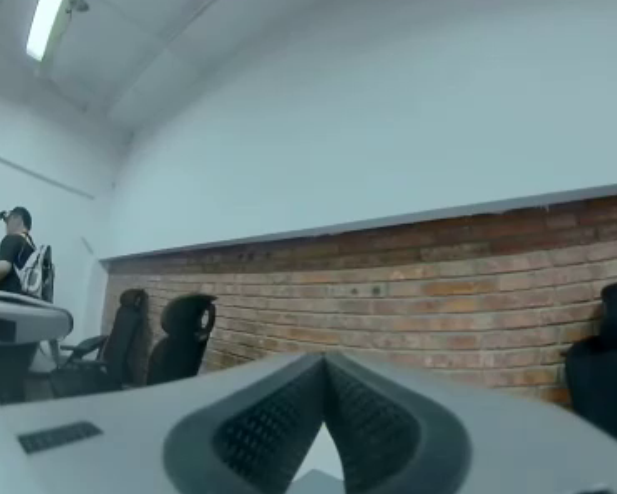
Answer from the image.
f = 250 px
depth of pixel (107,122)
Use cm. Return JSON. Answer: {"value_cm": 275.2}
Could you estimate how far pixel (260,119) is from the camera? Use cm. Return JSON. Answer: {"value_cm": 129.0}
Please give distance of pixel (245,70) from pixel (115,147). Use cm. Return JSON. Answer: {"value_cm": 256.2}
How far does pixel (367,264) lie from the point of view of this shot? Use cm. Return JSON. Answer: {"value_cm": 94.0}
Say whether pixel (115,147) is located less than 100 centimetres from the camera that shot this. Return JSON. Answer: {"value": false}
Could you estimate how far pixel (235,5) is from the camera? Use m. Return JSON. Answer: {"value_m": 1.407}
